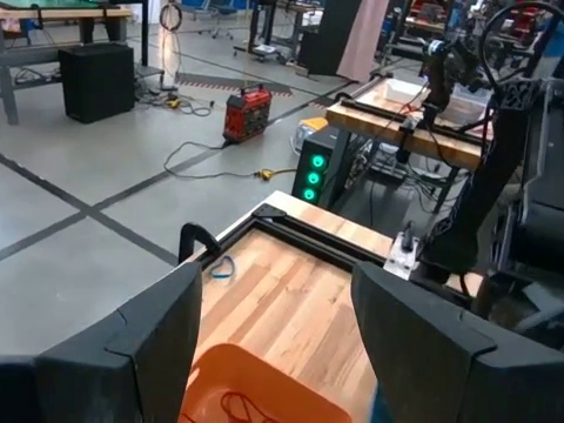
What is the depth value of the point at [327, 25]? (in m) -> 5.126
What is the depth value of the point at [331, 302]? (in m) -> 0.708
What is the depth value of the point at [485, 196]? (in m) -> 0.594
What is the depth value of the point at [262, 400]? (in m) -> 0.498
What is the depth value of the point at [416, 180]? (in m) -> 2.926
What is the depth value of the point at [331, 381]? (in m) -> 0.566
